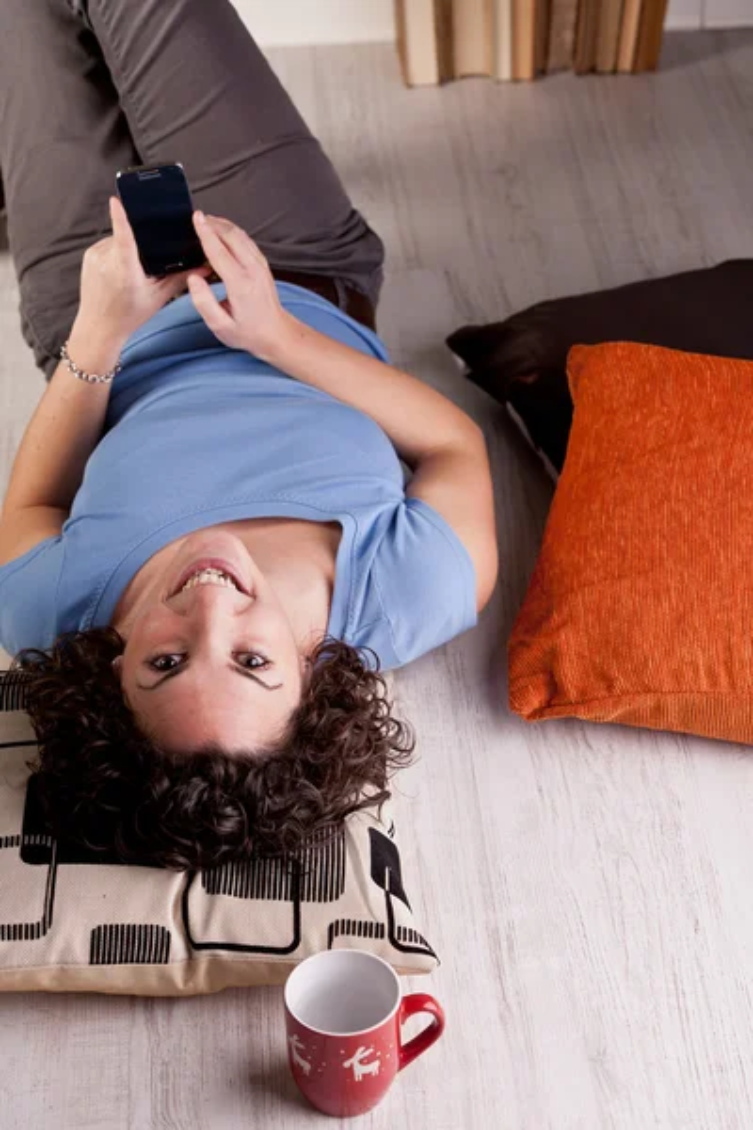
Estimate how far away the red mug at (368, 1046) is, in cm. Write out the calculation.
Endpoints: (351, 949), (351, 1117)
Real size ≈ 15.4 cm
Apparent size = 1117 − 949 = 168 px
Focal length ≈ 1450 px
Depth = focal length × real size ÷ apparent size = 1450 × 15.4 ÷ 168 = 132.9 cm
